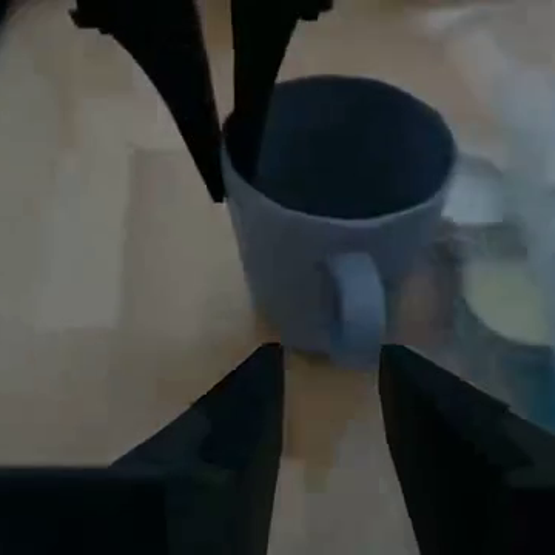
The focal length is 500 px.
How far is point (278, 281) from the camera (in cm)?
20.2
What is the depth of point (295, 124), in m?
0.21
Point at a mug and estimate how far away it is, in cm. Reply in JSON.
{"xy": [316, 184], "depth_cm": 23.4}
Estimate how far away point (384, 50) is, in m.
0.42
